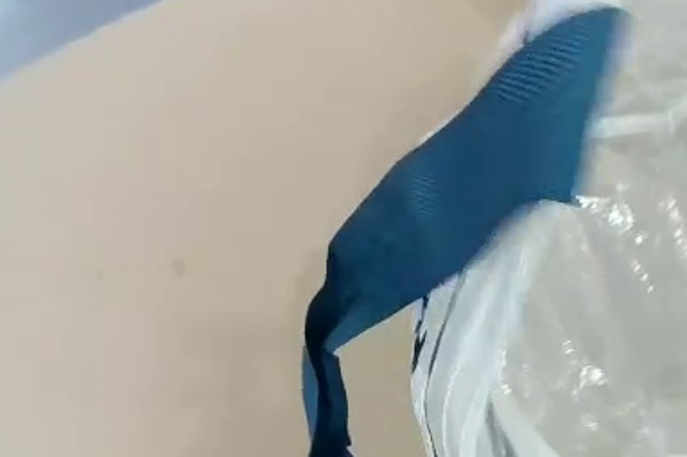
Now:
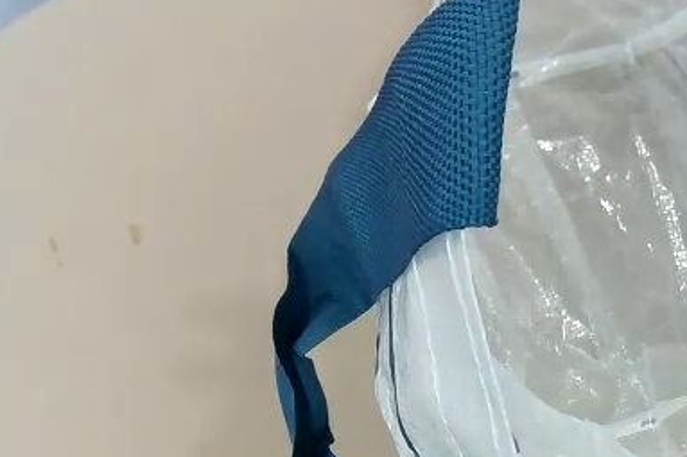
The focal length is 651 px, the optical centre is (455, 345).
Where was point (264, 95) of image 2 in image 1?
[319, 150]
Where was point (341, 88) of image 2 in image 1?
[393, 147]
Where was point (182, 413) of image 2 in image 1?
[230, 450]
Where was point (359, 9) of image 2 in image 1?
[411, 71]
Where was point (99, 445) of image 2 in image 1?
out of view
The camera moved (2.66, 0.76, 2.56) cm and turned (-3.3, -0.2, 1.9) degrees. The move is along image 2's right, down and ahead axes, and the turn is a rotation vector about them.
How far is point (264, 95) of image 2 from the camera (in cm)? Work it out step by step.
Same point in image 1: (319, 150)
Lens distortion: too large to triangulate
Depth by eye ≈ 37.0 cm
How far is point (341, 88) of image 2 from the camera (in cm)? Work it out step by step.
Same point in image 1: (393, 147)
Lens distortion: too large to triangulate
Depth by eye ≈ 37.6 cm
